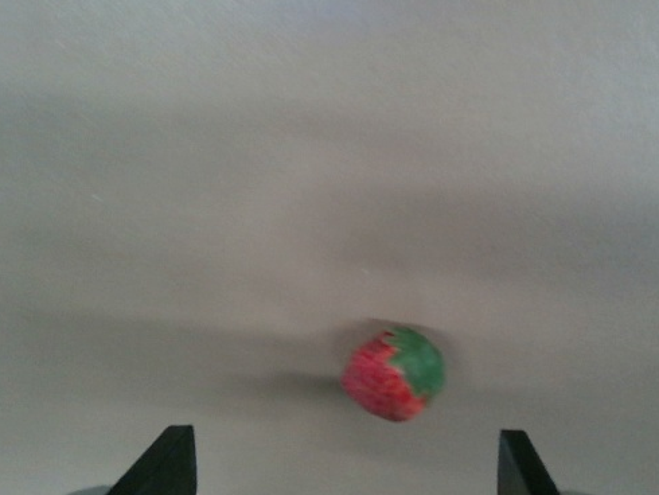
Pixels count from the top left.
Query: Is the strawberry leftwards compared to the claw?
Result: No.
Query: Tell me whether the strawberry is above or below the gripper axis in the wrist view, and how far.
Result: Up: 1.3 cm.
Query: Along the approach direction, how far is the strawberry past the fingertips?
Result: 2.0 cm.
